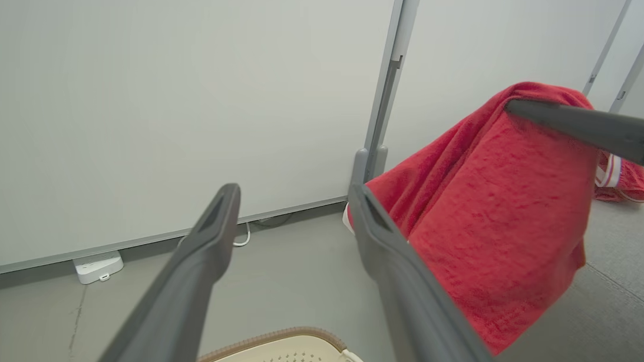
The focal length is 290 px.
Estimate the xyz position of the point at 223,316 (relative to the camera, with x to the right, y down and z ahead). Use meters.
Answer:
(-0.212, 0.292, 0.608)

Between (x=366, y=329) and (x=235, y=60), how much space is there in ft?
2.075

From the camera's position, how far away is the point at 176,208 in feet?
2.187

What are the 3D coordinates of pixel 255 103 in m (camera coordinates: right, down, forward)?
(-0.150, -0.174, 0.635)

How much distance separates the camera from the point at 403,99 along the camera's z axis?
85.0cm

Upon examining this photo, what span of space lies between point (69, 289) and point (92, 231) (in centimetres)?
15.1

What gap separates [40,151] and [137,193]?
18.7cm

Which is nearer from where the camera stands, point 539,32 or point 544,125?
point 544,125

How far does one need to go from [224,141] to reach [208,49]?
19.8 centimetres

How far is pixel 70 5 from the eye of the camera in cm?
40.2

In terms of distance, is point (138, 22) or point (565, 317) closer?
point (565, 317)

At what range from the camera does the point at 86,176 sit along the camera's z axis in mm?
534

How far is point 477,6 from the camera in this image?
2.622 ft

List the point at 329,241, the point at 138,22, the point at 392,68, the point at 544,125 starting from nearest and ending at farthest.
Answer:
1. the point at 544,125
2. the point at 138,22
3. the point at 392,68
4. the point at 329,241

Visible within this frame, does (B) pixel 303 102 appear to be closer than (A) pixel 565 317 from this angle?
No

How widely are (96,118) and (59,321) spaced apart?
0.421 metres

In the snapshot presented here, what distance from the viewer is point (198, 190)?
671mm

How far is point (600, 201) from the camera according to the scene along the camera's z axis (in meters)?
0.452

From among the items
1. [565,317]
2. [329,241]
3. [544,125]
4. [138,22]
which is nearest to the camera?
[544,125]

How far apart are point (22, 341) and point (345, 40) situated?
0.914m

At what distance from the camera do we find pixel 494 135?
8.03 inches

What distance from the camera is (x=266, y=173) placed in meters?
0.745

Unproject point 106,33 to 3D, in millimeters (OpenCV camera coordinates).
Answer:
(-362, -250, 444)
